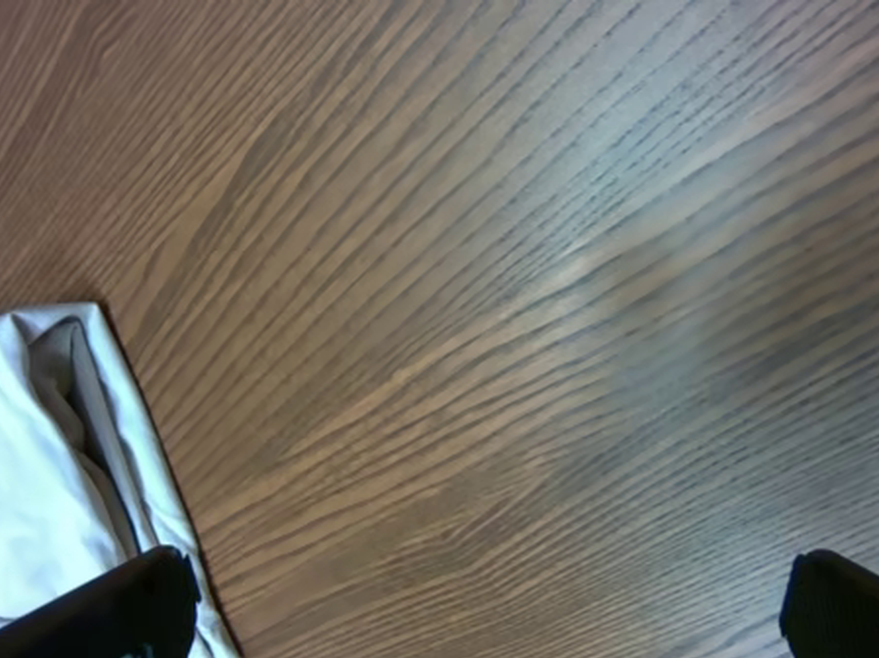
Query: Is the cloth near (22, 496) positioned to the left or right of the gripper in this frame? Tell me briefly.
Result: Easy: left.
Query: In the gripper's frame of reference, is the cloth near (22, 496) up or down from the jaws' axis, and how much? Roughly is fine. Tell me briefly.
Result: It's 5 in down.
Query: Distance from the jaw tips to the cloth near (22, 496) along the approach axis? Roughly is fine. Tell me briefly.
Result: Close to 8 in.
